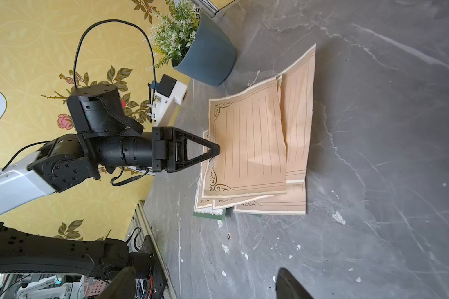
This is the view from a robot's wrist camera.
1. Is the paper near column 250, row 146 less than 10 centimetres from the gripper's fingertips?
no
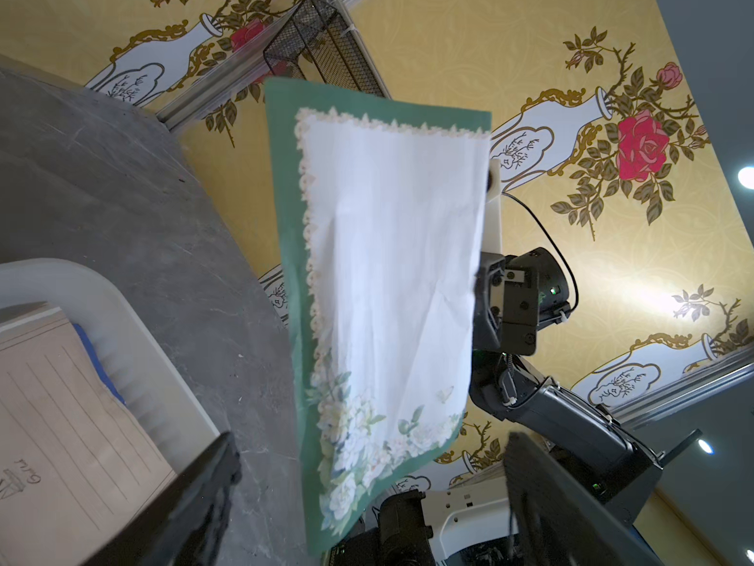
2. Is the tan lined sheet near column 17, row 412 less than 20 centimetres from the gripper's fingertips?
no
